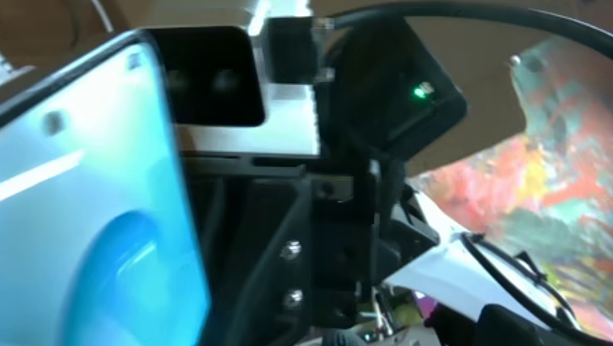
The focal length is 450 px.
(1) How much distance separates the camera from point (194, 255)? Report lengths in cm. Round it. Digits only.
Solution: 11
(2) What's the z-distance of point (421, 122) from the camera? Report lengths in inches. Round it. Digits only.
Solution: 9
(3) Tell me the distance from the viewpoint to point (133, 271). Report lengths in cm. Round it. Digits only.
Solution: 8
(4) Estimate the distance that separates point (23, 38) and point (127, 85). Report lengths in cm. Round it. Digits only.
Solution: 62
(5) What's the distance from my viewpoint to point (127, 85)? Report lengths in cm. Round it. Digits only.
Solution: 7
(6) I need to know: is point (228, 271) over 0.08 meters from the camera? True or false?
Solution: true
